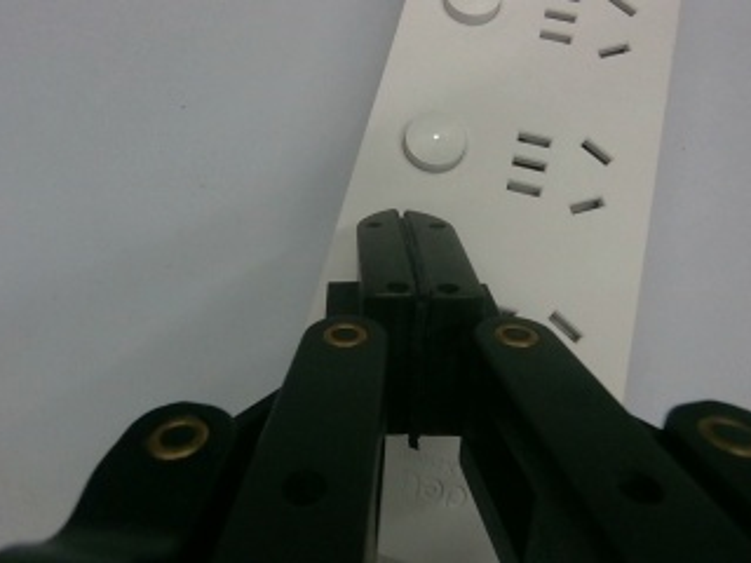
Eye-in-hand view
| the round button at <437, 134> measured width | 13 millimetres |
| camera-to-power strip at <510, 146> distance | 108 millimetres |
